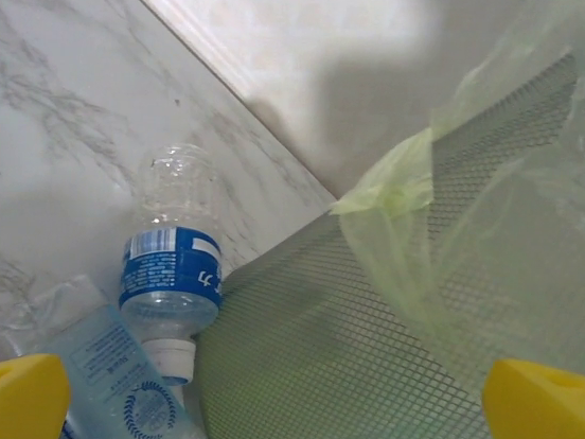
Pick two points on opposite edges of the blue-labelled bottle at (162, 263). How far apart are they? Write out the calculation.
Physical size ≈ 6.0 cm
Endpoints: (123, 259), (220, 269)
Size in pixels = sqrt((220 - 123)^2 + (269 - 259)^2) = 98 px
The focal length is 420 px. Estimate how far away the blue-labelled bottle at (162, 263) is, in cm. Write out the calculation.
Distance from the camera = focal length * physical size / size in pixels = 420 * 6.0 / 98 = 25.7 cm
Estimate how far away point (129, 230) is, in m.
0.304
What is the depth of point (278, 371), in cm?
22.5
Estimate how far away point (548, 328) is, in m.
0.122
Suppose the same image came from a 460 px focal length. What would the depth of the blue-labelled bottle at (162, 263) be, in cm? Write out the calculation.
Distance from the camera = focal length * physical size / size in pixels = 460 * 6.0 / 98 = 28.2 cm
